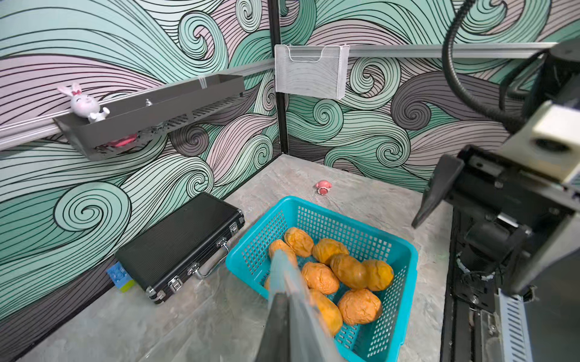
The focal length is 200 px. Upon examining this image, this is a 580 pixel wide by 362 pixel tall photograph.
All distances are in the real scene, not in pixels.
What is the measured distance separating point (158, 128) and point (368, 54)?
0.65 metres

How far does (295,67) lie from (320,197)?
461 mm

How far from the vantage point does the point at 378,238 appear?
0.48 m

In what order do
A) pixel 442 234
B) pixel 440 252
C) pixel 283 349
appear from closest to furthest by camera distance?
pixel 283 349
pixel 440 252
pixel 442 234

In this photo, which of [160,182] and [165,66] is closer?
[165,66]

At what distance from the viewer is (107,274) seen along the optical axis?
56.1 centimetres

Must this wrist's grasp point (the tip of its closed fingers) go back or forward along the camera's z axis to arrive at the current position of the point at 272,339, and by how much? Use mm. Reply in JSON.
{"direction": "back", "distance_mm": 28}

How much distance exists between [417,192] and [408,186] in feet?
0.27

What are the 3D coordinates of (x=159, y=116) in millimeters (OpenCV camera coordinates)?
(-266, -135, 426)

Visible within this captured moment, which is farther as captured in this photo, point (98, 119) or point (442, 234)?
point (442, 234)

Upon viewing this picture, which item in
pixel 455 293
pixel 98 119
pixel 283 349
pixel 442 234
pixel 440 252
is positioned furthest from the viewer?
pixel 442 234

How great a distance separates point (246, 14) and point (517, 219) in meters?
0.85

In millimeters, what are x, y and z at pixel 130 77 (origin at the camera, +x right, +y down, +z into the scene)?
(-381, -245, 494)

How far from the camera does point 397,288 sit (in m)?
0.41

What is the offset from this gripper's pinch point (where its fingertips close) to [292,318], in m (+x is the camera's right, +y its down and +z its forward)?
(0.002, -0.003, -0.018)

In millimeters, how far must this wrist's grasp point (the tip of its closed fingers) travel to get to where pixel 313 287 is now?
407

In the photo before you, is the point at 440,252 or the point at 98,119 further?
the point at 440,252

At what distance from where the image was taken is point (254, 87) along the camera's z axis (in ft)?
2.68

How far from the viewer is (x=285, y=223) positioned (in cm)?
60.3

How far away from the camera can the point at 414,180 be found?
0.78m

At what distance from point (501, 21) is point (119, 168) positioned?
1.01 m

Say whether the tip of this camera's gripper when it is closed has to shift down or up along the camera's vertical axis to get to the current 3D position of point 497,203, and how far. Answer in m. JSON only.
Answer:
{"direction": "up", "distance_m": 0.032}

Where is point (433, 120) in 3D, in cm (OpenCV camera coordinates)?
(47.7, -19.8, 65.9)

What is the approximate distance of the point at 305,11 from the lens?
0.72 metres

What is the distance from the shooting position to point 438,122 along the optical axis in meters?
0.66

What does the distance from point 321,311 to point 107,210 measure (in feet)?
1.90

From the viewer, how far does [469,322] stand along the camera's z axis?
41.9 centimetres
